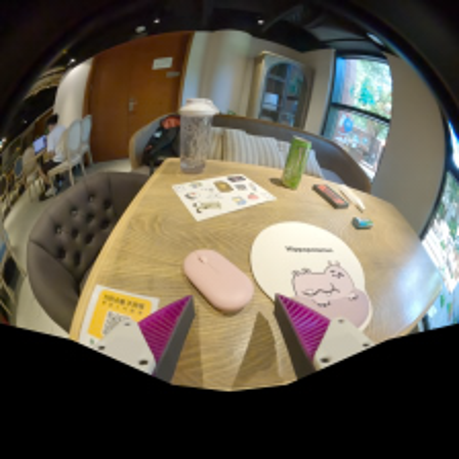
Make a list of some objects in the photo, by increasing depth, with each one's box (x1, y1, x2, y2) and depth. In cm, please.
yellow and white card: [80, 285, 160, 346], 17.1 cm
pink computer mouse: [184, 250, 254, 314], 21.3 cm
round white mouse pad: [250, 221, 371, 328], 27.2 cm
clear plastic tumbler: [178, 98, 219, 174], 36.4 cm
small blue object: [352, 217, 373, 230], 38.7 cm
white sticker sheet: [172, 174, 275, 221], 39.1 cm
green bottle: [281, 137, 311, 189], 41.9 cm
white pen: [340, 184, 365, 211], 55.5 cm
striped cushion: [223, 129, 287, 168], 116.4 cm
striped cushion: [209, 127, 223, 160], 122.2 cm
brown leather armchair: [213, 115, 371, 193], 143.1 cm

